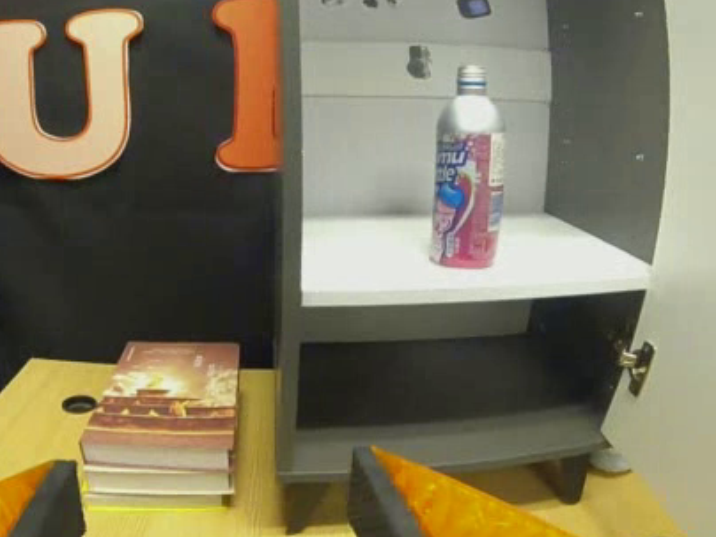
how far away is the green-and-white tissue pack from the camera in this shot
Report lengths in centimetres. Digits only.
not found
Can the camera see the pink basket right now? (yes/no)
no
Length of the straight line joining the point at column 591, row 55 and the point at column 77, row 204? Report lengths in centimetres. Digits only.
80.3
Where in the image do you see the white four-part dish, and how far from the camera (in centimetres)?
not in this picture
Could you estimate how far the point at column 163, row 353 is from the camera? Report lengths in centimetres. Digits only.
74.7
